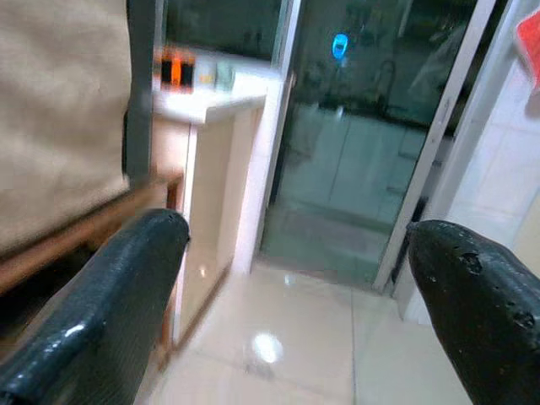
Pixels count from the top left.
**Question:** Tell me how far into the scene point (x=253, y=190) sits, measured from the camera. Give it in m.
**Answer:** about 1.254 m

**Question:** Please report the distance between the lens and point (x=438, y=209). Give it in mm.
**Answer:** about 1212 mm

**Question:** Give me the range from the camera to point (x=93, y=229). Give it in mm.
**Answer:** about 518 mm

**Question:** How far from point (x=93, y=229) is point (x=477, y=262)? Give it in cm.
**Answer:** about 54.5 cm

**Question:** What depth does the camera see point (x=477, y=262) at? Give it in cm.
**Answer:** about 7.2 cm

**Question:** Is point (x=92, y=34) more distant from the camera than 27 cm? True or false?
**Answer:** true

